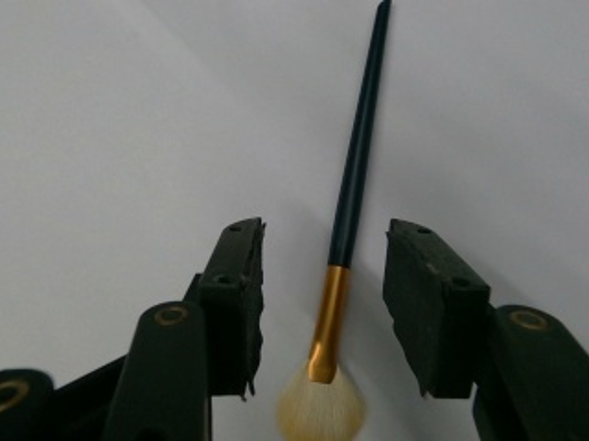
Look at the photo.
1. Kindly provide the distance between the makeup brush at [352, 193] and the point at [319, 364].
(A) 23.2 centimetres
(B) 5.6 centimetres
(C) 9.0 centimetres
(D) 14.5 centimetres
B
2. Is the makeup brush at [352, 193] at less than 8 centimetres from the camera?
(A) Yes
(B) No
B
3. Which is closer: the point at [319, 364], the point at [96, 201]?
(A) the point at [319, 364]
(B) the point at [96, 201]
A
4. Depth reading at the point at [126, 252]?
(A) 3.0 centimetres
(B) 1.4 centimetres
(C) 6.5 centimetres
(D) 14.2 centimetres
D
